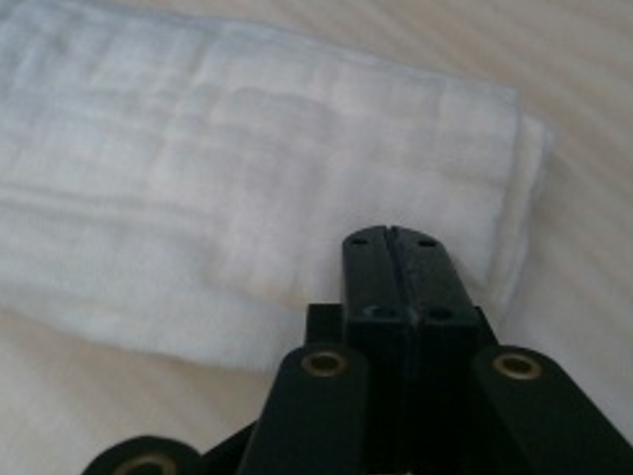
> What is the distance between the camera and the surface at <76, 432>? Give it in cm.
About 11.0 cm.
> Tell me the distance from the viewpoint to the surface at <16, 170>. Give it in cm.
About 10.5 cm.
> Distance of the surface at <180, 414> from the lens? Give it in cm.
About 11.1 cm.
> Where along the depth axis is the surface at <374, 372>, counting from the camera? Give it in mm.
About 75 mm.
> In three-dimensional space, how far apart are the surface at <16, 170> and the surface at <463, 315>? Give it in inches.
About 3.3 in.
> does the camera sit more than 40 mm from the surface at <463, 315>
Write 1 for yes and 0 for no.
1
